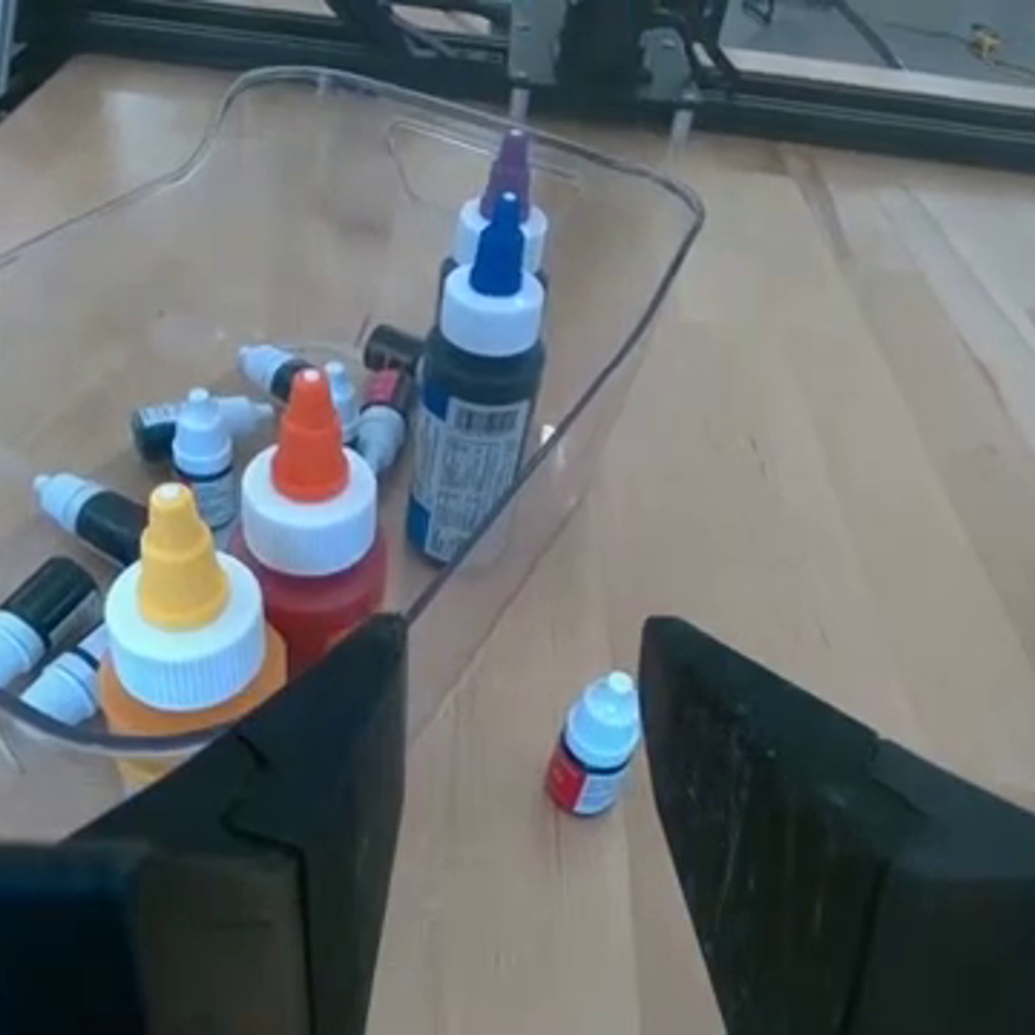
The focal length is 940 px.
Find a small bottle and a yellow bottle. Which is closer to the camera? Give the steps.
Small bottle: at (599, 743), depth ≈ 22.7 cm
Yellow bottle: at (196, 662), depth ≈ 15.2 cm
Comparison: 15.2 < 22.7
Closer to the camera: yellow bottle
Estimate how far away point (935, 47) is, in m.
3.38
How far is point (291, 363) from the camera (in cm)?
34.3
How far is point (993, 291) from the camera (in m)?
0.49
